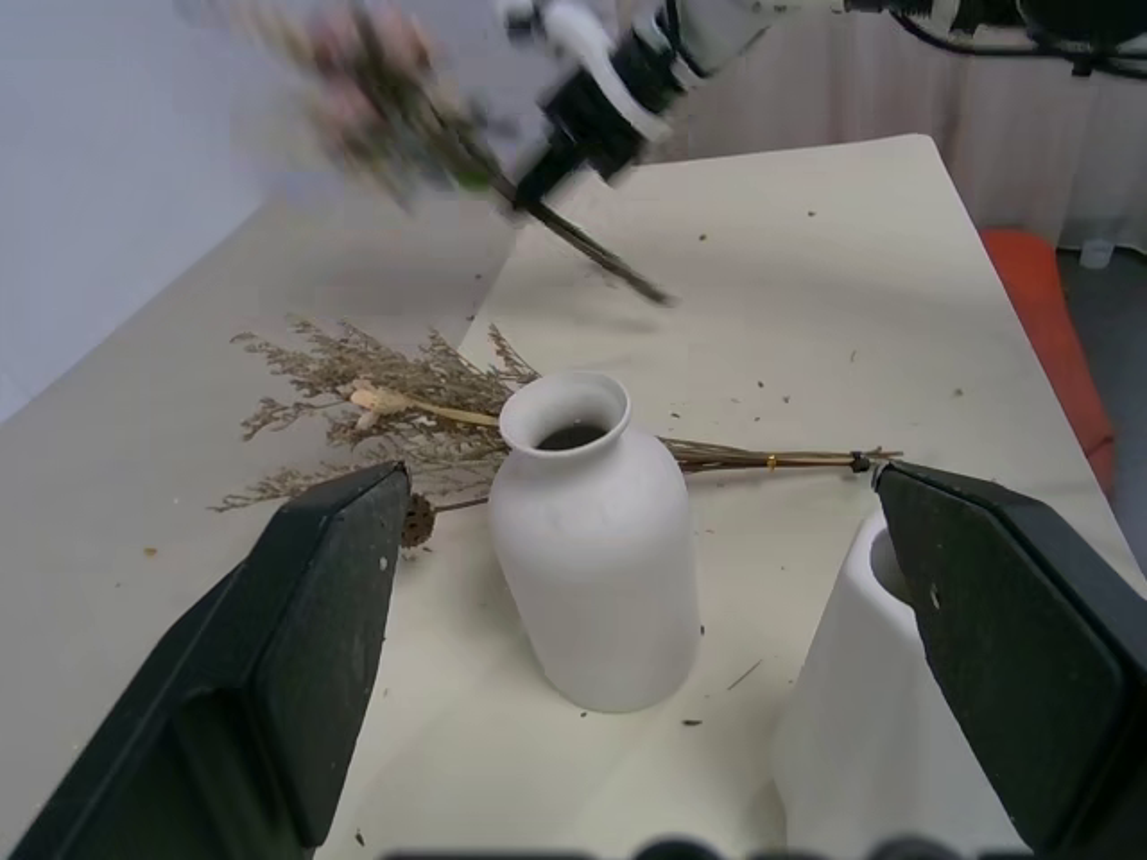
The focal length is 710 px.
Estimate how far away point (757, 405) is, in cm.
42.3
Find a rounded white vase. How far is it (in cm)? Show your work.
Pixel: (592, 527)
Opposite edges: (499, 556), (690, 527)
Span in the image = sqrt((690 - 499)**2 + (556 - 527)**2) = 193 px
True span ~ 6.8 cm
Distance from the camera = focal length * true span / span in the image = 710 * 6.8 / 193 = 25.0 cm
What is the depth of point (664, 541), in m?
0.242
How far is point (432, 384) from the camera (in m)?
0.337
